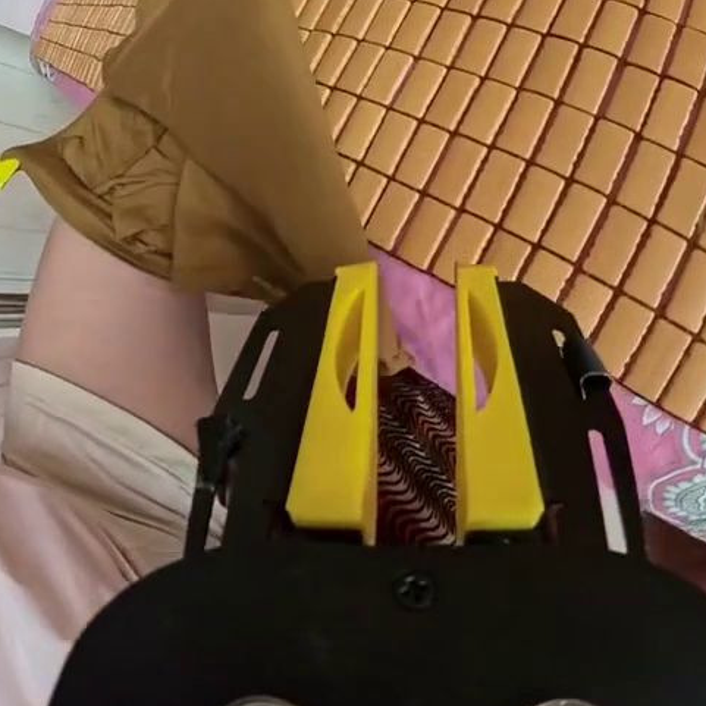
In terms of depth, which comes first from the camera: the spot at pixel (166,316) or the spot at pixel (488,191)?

The spot at pixel (488,191).

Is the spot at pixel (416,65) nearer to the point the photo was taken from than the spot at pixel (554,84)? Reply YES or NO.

NO.

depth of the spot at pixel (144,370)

297 mm.

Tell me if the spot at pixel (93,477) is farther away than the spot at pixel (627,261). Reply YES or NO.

YES.

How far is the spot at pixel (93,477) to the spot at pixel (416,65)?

319 mm.

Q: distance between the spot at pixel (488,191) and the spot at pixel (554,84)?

66 mm.

